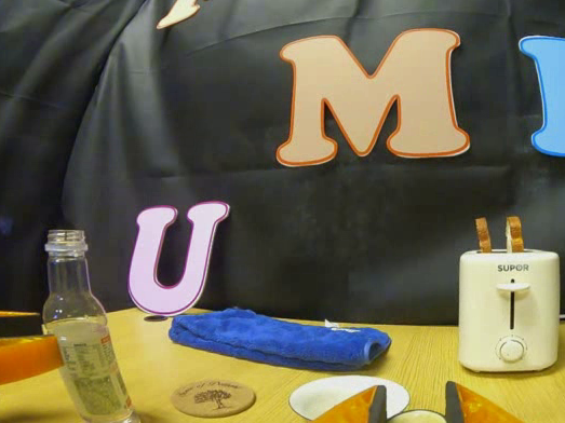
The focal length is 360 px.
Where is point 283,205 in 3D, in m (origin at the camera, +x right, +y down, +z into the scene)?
(0.002, -0.014, 0.747)

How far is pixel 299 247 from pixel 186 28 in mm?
887

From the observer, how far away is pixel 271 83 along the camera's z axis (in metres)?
0.776

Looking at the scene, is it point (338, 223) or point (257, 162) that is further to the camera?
point (257, 162)

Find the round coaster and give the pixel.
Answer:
[213,398]

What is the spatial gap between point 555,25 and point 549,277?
0.701m

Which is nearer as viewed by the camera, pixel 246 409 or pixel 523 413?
pixel 523 413

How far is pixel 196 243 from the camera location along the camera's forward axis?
80.4 cm

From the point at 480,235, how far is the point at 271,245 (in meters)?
0.446

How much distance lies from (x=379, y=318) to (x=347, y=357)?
31.0 cm

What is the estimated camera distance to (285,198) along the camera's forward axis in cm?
74.5

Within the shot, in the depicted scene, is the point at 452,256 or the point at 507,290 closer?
the point at 507,290

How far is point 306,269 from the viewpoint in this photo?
73.7 cm

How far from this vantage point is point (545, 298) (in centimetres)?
30.2

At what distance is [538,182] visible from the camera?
0.523 m

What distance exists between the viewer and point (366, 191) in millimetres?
679

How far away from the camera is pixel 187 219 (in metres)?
0.852

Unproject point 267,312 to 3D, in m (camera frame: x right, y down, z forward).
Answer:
(-0.046, 0.258, 0.781)
